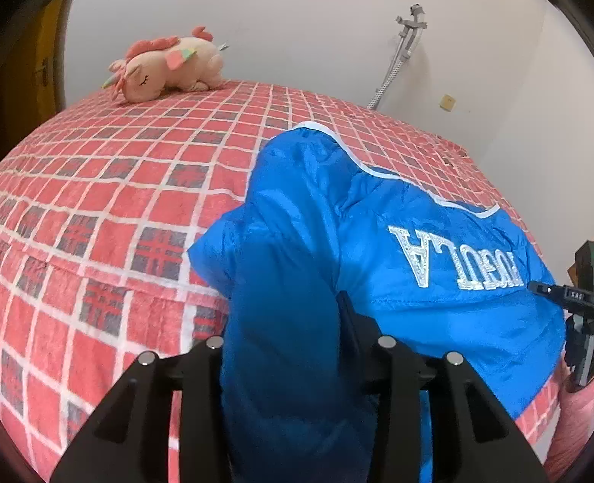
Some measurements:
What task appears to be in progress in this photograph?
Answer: Handling or folding a garment
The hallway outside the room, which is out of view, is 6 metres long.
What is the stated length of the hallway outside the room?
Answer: The hallway is stated to be 6 metres long.
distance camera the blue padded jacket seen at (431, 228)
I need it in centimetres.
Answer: About 17.6 cm
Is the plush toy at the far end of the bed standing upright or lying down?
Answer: Lying down
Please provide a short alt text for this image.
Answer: Black grippers handle a blue garment with white lettering over a red checked bed.
